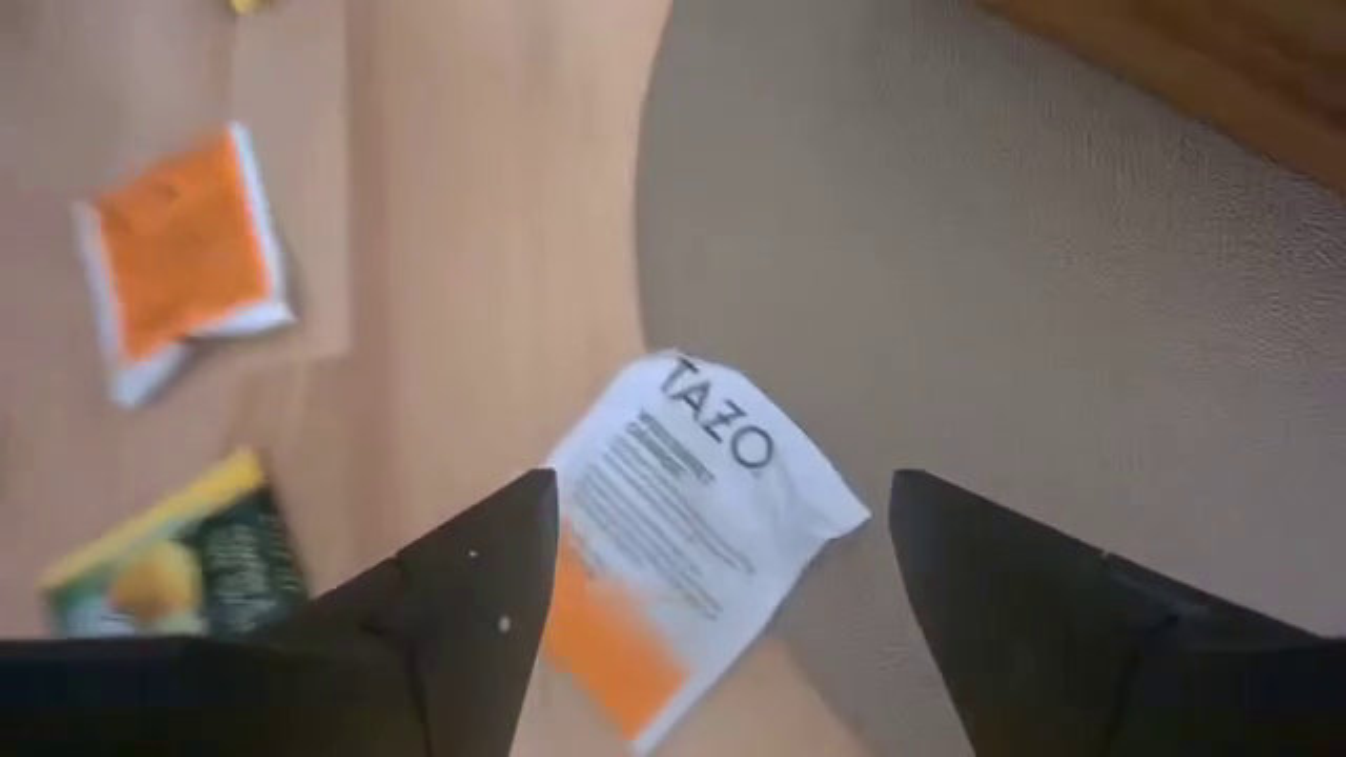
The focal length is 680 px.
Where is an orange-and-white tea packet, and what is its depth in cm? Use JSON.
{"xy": [684, 535], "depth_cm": 16.4}
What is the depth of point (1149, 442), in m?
0.145
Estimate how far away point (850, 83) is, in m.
0.179
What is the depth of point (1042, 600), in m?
0.071
